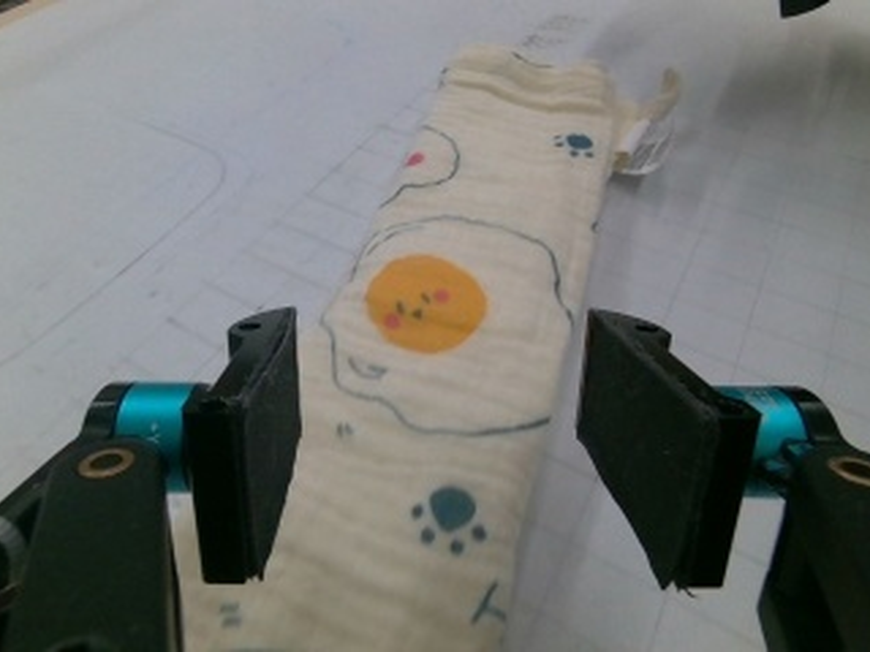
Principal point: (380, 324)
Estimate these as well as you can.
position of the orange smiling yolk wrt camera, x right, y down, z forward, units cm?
(1.3, -0.8, 17.1)
